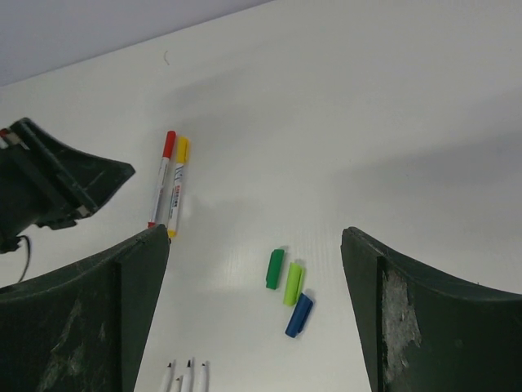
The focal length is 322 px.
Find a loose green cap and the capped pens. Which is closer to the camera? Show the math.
Loose green cap: at (275, 270), depth ≈ 33.1 cm
Capped pens: at (176, 187), depth ≈ 41.7 cm
Comparison: 33.1 < 41.7
Answer: loose green cap
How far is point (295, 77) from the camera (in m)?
0.423
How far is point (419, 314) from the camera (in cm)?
7.3
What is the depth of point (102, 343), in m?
0.090
